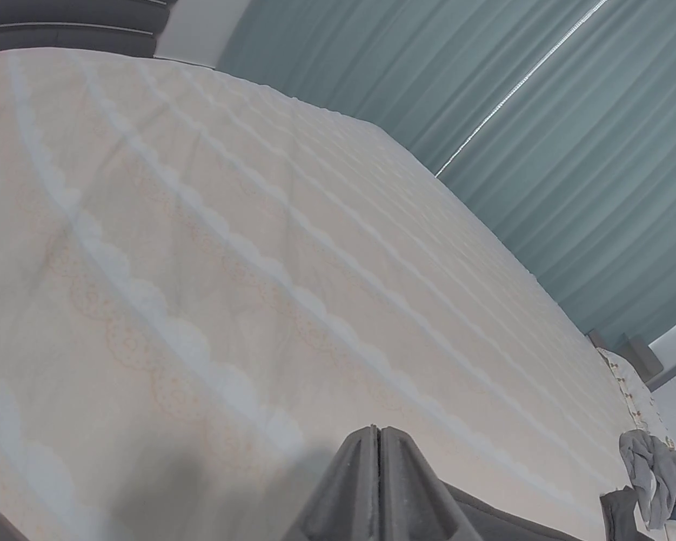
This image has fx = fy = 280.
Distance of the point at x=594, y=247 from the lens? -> It's about 1100 millimetres away.
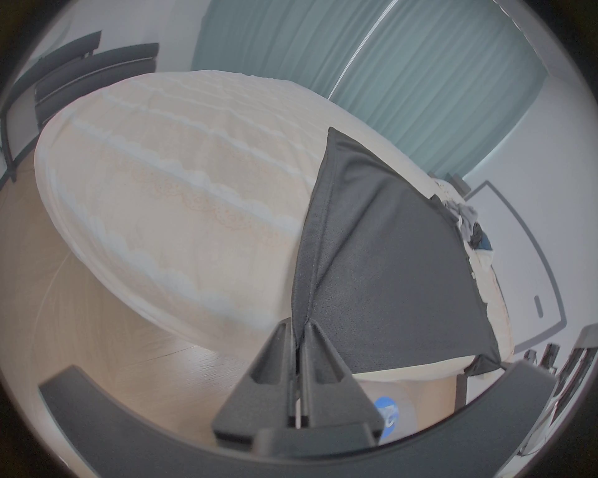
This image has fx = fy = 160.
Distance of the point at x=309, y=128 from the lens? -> It's about 296 millimetres away.
